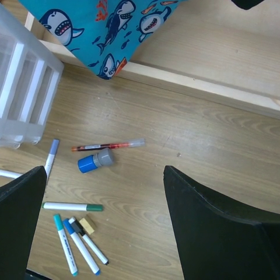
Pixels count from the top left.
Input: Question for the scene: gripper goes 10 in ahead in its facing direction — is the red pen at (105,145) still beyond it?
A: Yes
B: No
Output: B
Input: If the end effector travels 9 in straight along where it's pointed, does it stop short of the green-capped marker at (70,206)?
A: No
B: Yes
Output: A
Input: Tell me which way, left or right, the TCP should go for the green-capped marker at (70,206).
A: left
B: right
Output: A
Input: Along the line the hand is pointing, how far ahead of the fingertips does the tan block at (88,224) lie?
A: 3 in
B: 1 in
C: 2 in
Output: A
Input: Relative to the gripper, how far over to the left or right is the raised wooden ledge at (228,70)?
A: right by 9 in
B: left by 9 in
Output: A
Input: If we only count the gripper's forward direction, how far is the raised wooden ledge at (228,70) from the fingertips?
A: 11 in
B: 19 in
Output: A
